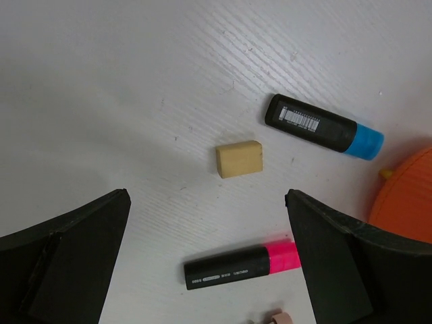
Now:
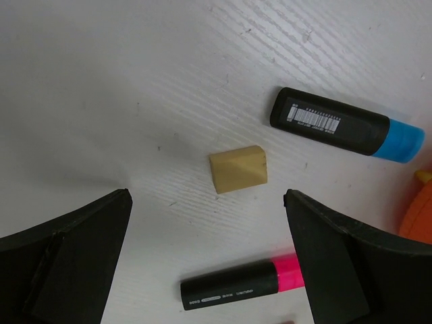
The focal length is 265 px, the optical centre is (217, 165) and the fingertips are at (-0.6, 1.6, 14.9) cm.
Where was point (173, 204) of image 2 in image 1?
[183, 188]
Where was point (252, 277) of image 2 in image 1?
[248, 259]
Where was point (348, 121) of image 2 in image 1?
[325, 122]
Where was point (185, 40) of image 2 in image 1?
[203, 54]
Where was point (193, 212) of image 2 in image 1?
[199, 197]
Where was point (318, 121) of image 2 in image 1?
[302, 121]
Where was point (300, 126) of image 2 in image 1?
[288, 125]
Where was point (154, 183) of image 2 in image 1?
[169, 169]
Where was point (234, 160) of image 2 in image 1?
[236, 151]
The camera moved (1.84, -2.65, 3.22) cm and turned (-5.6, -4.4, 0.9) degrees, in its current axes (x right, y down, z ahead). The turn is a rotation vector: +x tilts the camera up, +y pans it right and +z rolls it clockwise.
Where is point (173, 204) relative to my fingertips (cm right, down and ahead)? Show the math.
Match in image 1: (183, 188)
Lens distortion: small
Corrected for the turn = (183, 188) rotated by (5.6, 4.4, -0.9) degrees = (204, 162)
Disparity in y = 162 - 204 = -42 px
Pixels from centre = 162 - 165 = -3 px
Depth = (focal length * move down - pixels from centre * move ahead) / disparity = (265 * (-2.65) - (-3) * 3.22) / (-42) = (-702.25 - (-9.66)) / (-42) = -692.59 / (-42) = 16.5 cm
Right of the camera = (x - centre x) * depth / focal length = (173 - 217) * 16.5 / 265 = -2.7 cm
Down from the camera = (y - centre y) * depth / focal length = (204 - 165) * 16.5 / 265 = 2.4 cm
From the fingertips = (right, down, depth) - fingertips = (-2.7, 2.4, 16.5) - (-0.6, 1.6, 14.9) = (-2.1, 0.8, 1.6) cm
Is that point where the fingertips would close? maybe
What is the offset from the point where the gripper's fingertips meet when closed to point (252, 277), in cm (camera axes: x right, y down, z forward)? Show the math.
Match in image 1: (248, 259)
Lens distortion: small
Corrected for the turn = (248, 259) rotated by (5.6, 4.4, -0.9) degrees = (269, 231)
Disparity in y = 231 - 277 = -46 px
Pixels from centre = 231 - 165 = 66 px
Depth = (focal length * move down - pixels from centre * move ahead) / disparity = (265 * (-2.65) - 66 * 3.22) / (-46) = (-702.25 - 212.52) / (-46) = -914.77 / (-46) = 19.9 cm
Right of the camera = (x - centre x) * depth / focal length = (252 - 217) * 19.9 / 265 = 2.6 cm
Down from the camera = (y - centre y) * depth / focal length = (277 - 165) * 19.9 / 265 = 8.4 cm
From the fingertips = (right, down, depth) - fingertips = (2.6, 8.4, 19.9) - (-0.6, 1.6, 14.9) = (3.2, 6.8, 5.0) cm
Is that point where the fingertips would close? no
